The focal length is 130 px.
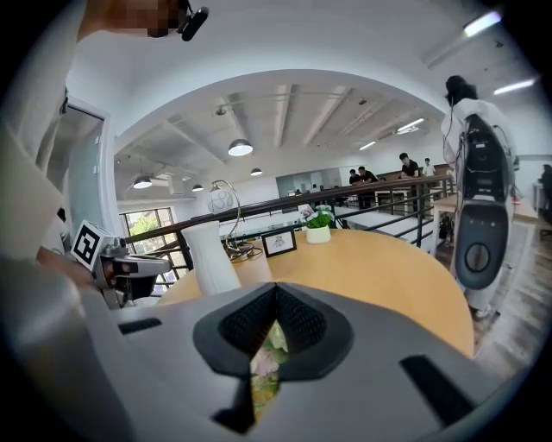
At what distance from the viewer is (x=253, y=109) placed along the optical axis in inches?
111.30

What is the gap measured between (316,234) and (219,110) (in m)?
2.680

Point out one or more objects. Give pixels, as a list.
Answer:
- flowers (268, 345)

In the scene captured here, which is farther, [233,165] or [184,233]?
[233,165]

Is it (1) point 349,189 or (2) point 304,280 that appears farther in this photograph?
(1) point 349,189

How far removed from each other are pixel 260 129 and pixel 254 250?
15.227 ft

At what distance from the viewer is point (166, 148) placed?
2939 mm

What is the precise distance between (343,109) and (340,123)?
915 mm

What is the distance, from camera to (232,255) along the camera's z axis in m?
0.635

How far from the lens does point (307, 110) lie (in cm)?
318.0

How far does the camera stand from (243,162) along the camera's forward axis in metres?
5.509

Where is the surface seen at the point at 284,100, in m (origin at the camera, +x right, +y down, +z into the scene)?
(0.193, -3.027, 2.609)

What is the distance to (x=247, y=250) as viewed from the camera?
631mm

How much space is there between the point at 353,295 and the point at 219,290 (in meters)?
0.301

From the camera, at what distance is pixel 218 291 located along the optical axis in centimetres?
23.5

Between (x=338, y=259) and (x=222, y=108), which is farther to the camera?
(x=222, y=108)

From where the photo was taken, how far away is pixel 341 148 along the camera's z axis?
5428mm

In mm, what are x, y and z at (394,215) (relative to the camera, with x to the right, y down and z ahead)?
(2780, -103, 2438)
